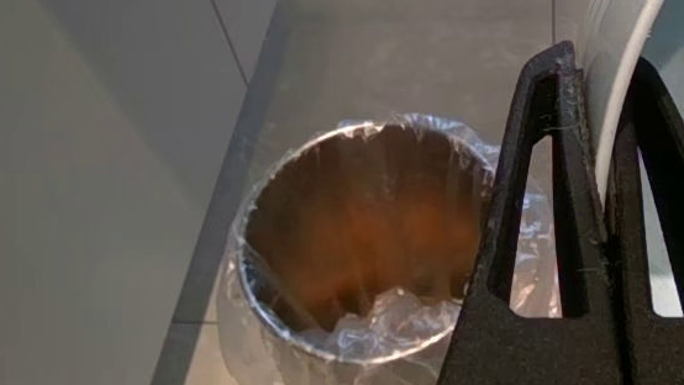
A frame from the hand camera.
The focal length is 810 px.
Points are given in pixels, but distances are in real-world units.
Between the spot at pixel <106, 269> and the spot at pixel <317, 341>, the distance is eight inches.
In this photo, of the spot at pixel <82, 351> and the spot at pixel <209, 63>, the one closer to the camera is the spot at pixel <82, 351>.
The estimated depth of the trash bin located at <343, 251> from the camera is twenty-five inches.
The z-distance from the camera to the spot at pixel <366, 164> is twenty-four inches.
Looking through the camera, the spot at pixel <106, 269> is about twenty-five inches away.
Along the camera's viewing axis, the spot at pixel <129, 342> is twenty-seven inches out.
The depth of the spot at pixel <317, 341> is twenty-one inches.
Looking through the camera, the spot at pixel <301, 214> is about twenty-four inches away.
